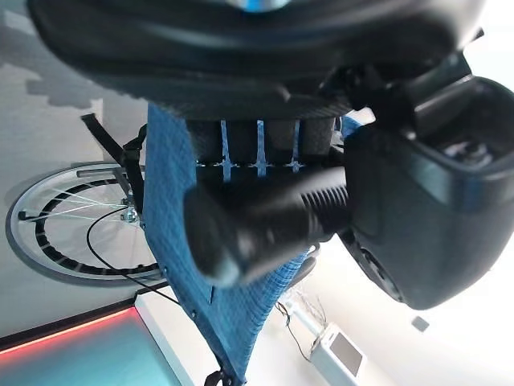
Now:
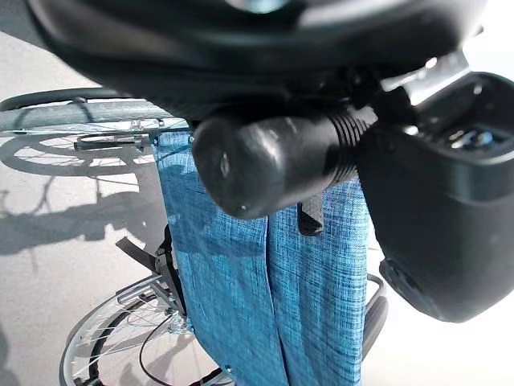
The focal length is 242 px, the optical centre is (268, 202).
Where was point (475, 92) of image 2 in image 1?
on the gripper
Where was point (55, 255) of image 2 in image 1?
hidden
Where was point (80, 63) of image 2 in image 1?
on the gripper
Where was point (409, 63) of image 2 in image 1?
on the gripper
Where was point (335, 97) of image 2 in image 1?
on the gripper
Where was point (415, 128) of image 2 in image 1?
on the gripper
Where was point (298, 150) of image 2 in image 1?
moved
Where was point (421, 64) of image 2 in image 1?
on the gripper
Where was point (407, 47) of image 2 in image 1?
on the gripper
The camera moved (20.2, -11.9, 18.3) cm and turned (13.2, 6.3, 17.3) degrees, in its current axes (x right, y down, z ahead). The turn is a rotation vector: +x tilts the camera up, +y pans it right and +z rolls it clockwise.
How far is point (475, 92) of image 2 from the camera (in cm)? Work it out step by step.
Same point in image 1: it moves with the camera, so can't triangulate
Depth ~ 5.5 cm
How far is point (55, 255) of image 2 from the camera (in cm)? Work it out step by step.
Same point in image 1: hidden, so can't triangulate
Depth ~ 67.0 cm
